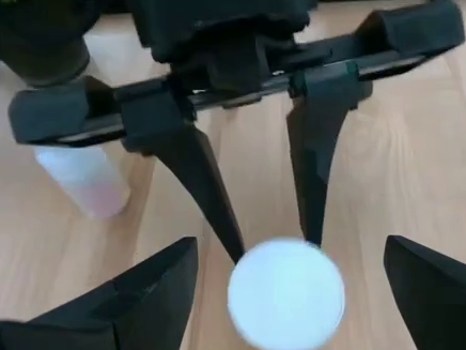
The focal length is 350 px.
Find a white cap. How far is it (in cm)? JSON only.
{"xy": [284, 291], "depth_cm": 13.3}
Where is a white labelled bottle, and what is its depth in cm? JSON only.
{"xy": [80, 167], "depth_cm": 19.4}
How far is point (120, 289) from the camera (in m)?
0.070
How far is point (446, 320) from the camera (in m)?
0.077
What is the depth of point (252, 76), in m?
0.135
